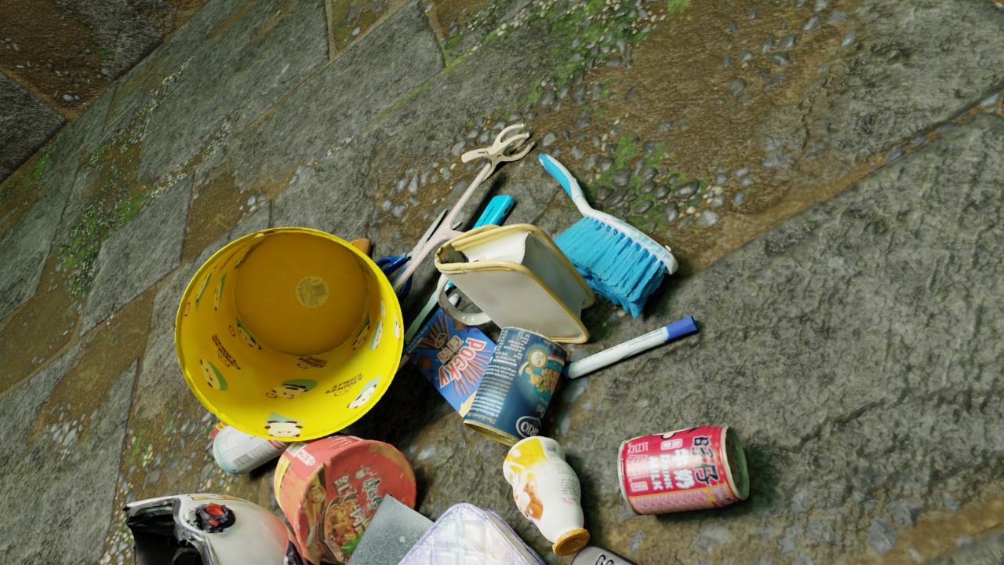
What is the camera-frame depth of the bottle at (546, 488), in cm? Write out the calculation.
Opposite edges: (521, 440), (577, 551)
Actual size across the view: about 11.6 cm
Apparent size = sqrt((577 - 521)^2 + (551 - 440)^2) = 124 px
Focal length: about 720 px
Distance from the camera = focal length * actual size / apparent size = 720 * 11.6 / 124 = 67.4 cm
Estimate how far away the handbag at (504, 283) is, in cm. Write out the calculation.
Opposite edges: (434, 262), (593, 293)
Actual size across the view: about 17.6 cm
Apparent size = sqrt((593 - 434)^2 + (293 - 262)^2) = 162 px
Distance from the camera = focal length * actual size / apparent size = 720 * 17.6 / 162 = 78.2 cm
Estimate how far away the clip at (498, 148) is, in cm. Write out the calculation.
Opposite edges: (463, 162), (524, 124)
Actual size across the view: about 10.1 cm
Apparent size = sqrt((524 - 463)^2 + (162 - 124)^2) = 72 px
Distance from the camera = focal length * actual size / apparent size = 720 * 10.1 / 72 = 101.0 cm
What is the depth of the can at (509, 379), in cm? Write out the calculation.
Opposite edges: (540, 334), (494, 440)
Actual size across the view: about 12.0 cm
Apparent size = sqrt((540 - 494)^2 + (440 - 334)^2) = 116 px
Distance from the camera = focal length * actual size / apparent size = 720 * 12.0 / 116 = 74.5 cm
